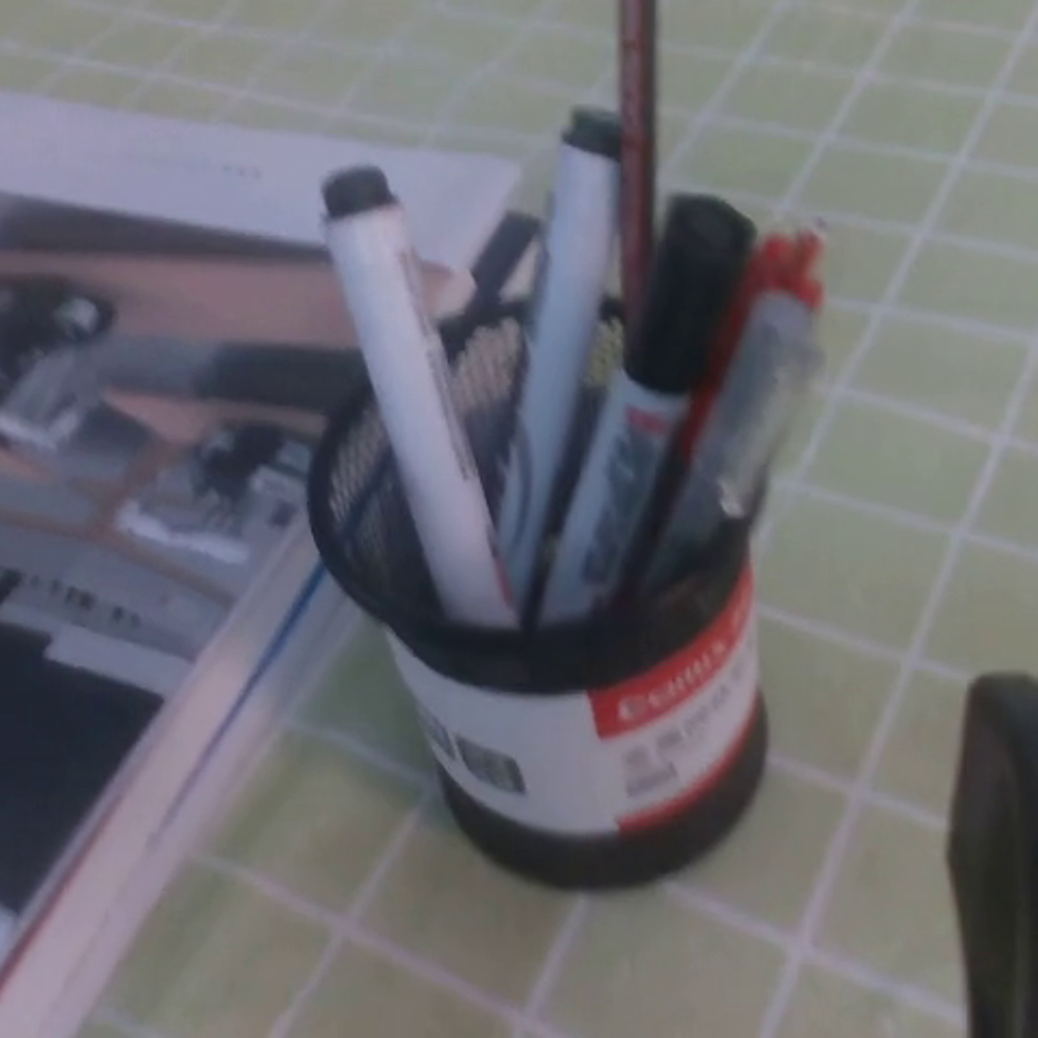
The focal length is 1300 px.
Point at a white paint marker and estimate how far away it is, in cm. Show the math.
Pixel: (366, 232)
Edge pixels: (381, 413), (449, 392)
Size in the image = sqrt((449 - 381)**2 + (413 - 392)**2) = 71 px
Real size ~ 1.5 cm
Depth = focal length * real size / size in the image = 1300 * 1.5 / 71 = 27.5 cm
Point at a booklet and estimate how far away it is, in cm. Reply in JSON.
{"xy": [122, 325], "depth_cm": 36.1}
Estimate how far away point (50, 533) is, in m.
0.322
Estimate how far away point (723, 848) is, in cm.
31.1
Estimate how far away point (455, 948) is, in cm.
30.5
